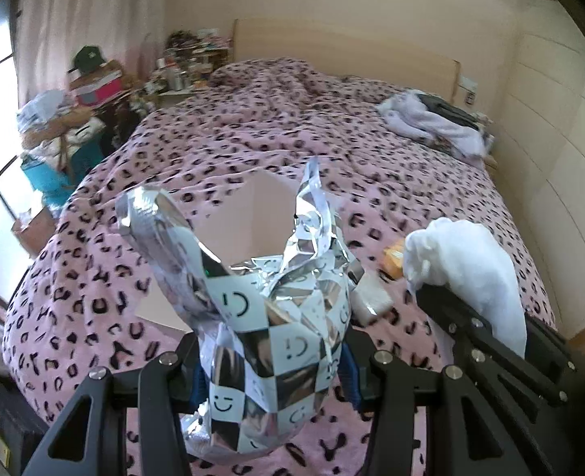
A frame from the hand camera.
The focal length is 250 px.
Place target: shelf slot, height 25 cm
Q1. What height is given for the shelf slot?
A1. The shelf slot's height is given as 25 cm.

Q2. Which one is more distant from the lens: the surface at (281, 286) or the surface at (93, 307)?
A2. The surface at (93, 307)

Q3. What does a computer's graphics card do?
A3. It processes and produces the images that appear on the screen.

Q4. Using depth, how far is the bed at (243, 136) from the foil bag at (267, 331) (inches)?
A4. About 30.7 inches

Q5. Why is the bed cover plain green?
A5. It isn't; it's pink with leopard print.

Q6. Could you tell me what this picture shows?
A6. A black gripper holds a shiny, crinkled silver item above a bed with a pink leopard-print cover, with assorted belongings piled around the room.

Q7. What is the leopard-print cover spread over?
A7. The leopard-print cover is spread over the bed.

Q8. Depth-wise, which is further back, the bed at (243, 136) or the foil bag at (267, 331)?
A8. The bed

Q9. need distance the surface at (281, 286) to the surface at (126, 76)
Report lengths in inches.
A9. About 62.7 inches

